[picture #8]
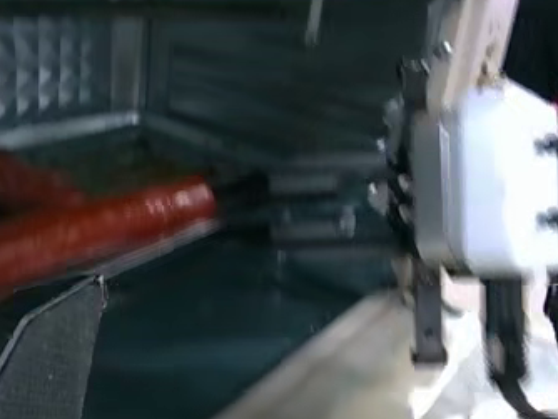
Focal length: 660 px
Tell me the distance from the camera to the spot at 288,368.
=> around 12.1 in
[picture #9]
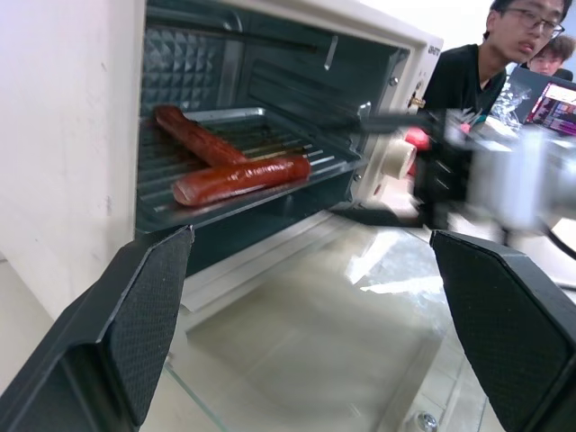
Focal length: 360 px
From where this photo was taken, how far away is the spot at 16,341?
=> around 7.8 in
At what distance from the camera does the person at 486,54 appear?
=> around 38.5 in
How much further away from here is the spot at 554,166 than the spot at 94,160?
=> around 2.5 in
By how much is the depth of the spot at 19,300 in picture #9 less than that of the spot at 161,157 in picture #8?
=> 9.4 in
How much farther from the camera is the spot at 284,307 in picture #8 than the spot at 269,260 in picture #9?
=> 3.7 in
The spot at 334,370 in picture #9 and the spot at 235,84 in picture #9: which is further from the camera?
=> the spot at 235,84 in picture #9
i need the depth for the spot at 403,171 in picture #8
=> around 9.2 in
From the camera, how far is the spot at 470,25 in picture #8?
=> around 12.0 in
